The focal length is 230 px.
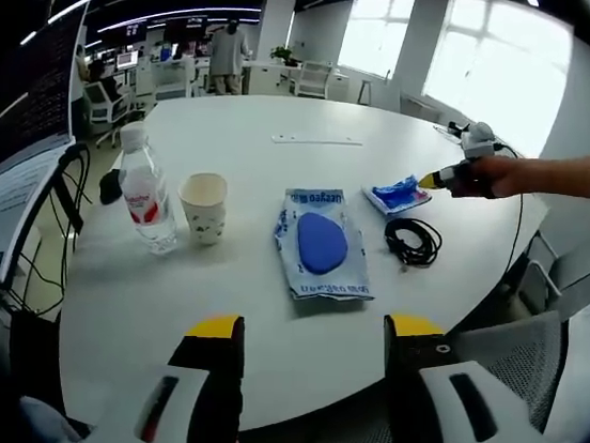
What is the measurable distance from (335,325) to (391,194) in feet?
0.976

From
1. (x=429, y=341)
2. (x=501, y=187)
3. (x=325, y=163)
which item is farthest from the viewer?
(x=325, y=163)

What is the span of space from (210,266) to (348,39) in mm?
5093

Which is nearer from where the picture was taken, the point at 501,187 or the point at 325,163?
the point at 501,187

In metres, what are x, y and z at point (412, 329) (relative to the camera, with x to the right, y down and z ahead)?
(0.053, 0.050, 0.086)

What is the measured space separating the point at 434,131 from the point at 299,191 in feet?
4.455

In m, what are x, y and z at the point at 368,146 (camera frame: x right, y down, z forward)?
(0.237, -0.248, 0.684)

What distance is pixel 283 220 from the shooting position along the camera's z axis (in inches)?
13.77

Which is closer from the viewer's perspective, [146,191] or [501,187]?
[146,191]

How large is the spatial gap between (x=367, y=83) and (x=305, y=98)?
8.158 feet

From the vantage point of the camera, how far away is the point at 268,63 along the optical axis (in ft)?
9.357

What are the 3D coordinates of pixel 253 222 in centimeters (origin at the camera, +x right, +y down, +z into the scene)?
(-6.5, 0.1, 35.3)

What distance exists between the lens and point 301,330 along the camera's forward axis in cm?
23.7

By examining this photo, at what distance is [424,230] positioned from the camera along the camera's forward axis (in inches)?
15.10

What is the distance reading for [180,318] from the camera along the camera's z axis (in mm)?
221

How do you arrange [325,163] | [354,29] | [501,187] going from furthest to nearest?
[354,29], [325,163], [501,187]

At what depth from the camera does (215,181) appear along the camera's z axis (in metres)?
0.291

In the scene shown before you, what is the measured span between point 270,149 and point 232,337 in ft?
1.694

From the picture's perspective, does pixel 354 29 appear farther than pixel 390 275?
Yes

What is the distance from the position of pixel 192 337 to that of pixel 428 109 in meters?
2.914

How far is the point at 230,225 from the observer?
0.341 m

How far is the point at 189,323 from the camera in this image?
219mm

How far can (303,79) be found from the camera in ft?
9.224
